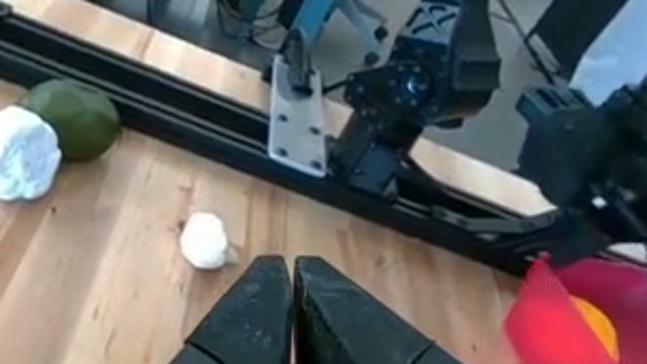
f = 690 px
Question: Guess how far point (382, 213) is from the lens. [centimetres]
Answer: 58.5

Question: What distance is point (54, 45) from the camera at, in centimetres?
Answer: 54.8

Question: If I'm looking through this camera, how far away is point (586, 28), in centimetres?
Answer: 390.5

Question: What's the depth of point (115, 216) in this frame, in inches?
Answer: 17.8

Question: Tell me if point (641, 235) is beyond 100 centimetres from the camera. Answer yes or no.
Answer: No.

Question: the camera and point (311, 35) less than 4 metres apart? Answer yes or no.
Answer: Yes.

